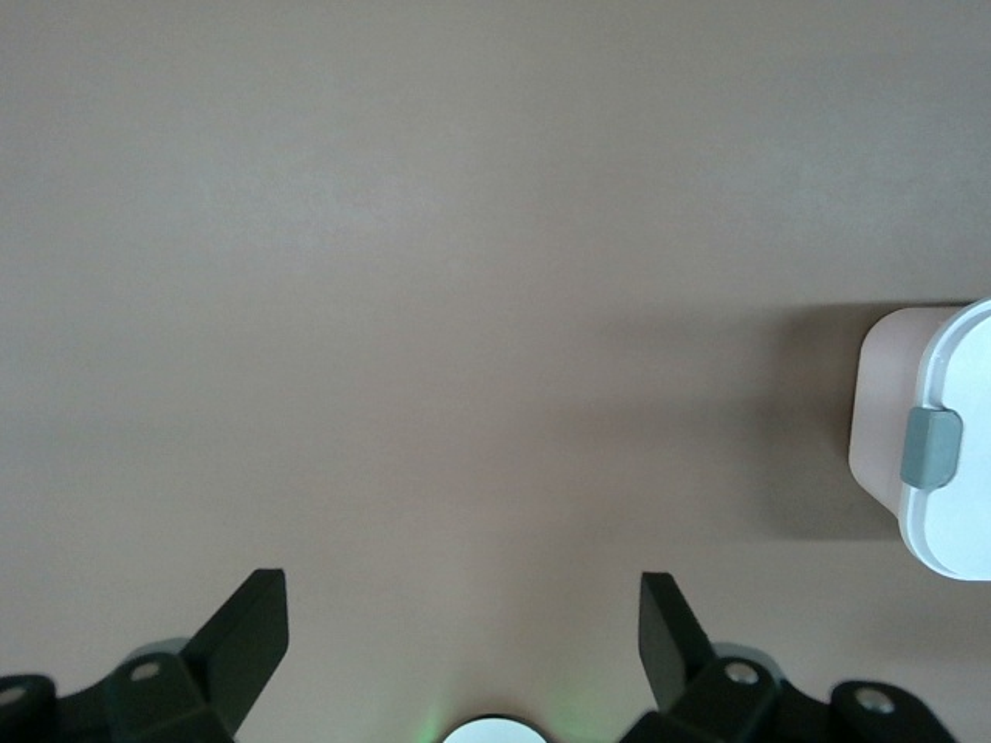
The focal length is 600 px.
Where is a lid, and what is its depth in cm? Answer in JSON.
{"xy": [945, 517], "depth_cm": 47.7}
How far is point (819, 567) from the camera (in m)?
0.646
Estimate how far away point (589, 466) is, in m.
0.629
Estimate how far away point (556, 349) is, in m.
0.606
